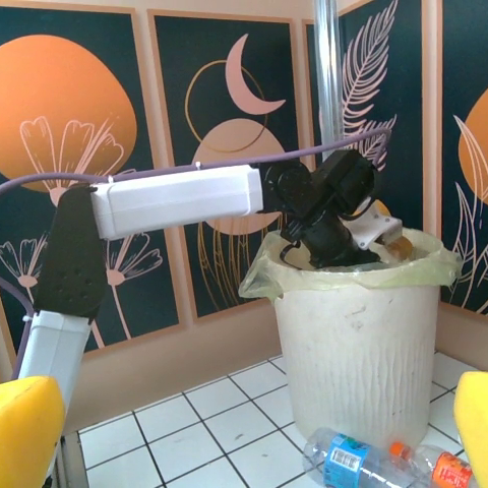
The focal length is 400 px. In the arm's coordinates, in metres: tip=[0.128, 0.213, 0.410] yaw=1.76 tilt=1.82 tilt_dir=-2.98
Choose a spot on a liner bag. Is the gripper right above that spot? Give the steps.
Liner bag: pixel (352, 266)
Going straight down, the gripper lands: below the image
Offset right in the image ≈ 0.115 m
Offset up in the image ≈ 0.406 m
Image right, in the arm's axes = (cos(yaw), sin(yaw)) = (cos(1.76), sin(1.76)) = (-0.188, 0.982)
Image up, in the arm's axes = (-sin(yaw), cos(yaw)) = (-0.982, -0.188)
Move = offset right * image right + offset up * image up = 0.115 * (-0.188, 0.982) + 0.406 * (-0.982, -0.188) = (-0.420, 0.037) m
New position = tip + move = (0.128, 0.213) + (-0.420, 0.037) = (-0.292, 0.250) m
Distance to move = sqrt((-0.420)^2 + 0.037^2) = 0.422 m
Lined up (within 0.02 m)? 0.422 >= 0.02, so no
